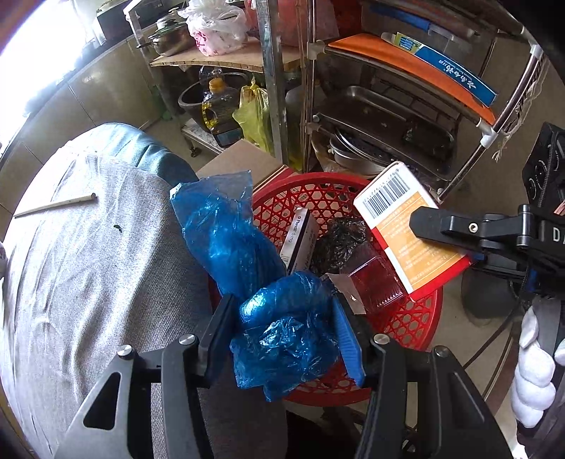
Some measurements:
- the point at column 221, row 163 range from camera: 41.1 centimeters
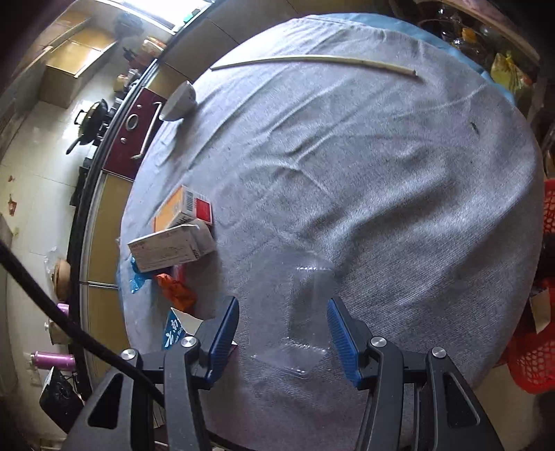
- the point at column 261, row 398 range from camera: 17.6 centimeters
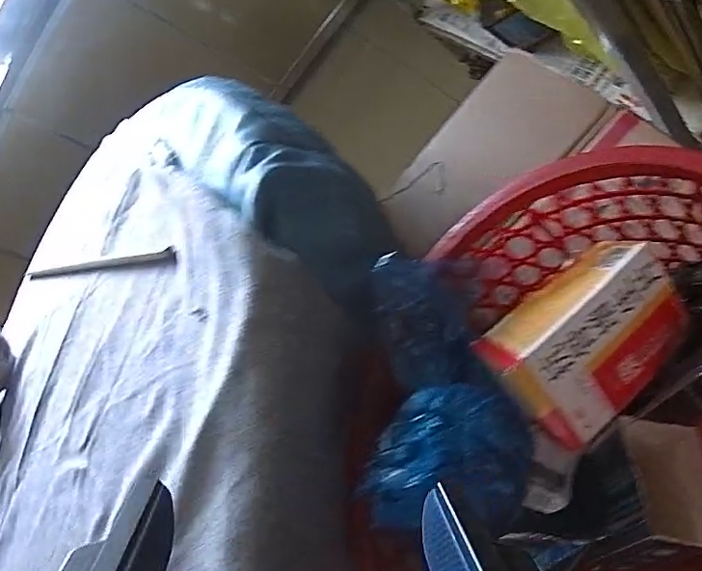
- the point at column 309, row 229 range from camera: 30.6 centimeters
